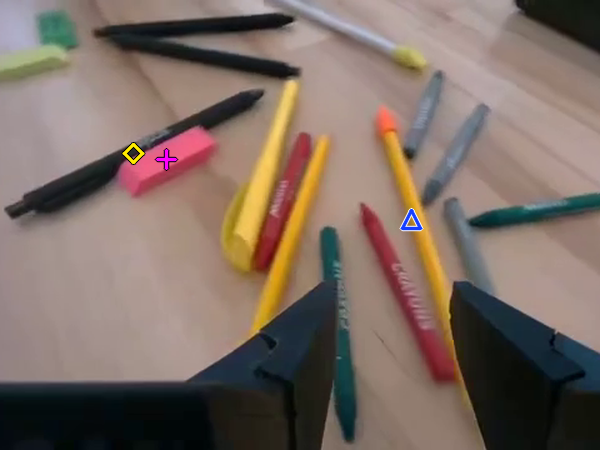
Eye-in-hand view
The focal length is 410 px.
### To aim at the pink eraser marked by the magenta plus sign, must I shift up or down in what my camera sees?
Up in the wrist-cam view.

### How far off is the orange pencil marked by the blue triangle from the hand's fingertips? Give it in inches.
It's 3.4in.

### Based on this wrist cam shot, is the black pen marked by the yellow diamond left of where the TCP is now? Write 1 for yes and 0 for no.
1

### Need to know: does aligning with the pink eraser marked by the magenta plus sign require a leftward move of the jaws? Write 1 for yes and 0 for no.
1

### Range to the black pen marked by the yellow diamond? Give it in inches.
Roughly 8.3in.

